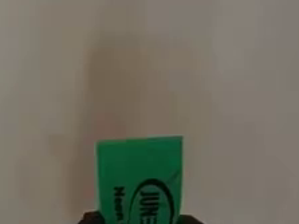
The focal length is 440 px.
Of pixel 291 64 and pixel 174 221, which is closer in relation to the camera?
pixel 174 221

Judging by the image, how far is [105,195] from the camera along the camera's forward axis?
10.1 cm

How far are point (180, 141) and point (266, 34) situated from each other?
0.090 m

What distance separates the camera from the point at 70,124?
0.177m

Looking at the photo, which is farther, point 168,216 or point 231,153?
point 231,153

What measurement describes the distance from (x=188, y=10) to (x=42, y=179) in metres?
0.090

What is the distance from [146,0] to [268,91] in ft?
0.195

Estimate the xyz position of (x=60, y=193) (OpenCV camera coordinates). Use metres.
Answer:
(-0.037, 0.034, 0.177)

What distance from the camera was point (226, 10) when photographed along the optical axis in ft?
0.579

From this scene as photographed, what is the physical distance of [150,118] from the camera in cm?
17.7

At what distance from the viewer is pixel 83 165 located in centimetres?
17.7

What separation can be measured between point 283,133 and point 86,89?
8.0 centimetres

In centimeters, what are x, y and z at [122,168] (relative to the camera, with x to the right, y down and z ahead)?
(-0.6, 1.3, 10.1)

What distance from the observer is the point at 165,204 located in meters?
0.103

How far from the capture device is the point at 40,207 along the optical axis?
17.7 centimetres

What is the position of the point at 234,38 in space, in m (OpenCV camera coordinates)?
(0.032, -0.028, 0.177)

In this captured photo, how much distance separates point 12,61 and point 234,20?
0.089 meters

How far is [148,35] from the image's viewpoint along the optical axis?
17.6 cm

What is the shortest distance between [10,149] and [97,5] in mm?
68

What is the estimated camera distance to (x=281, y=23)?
0.177 meters
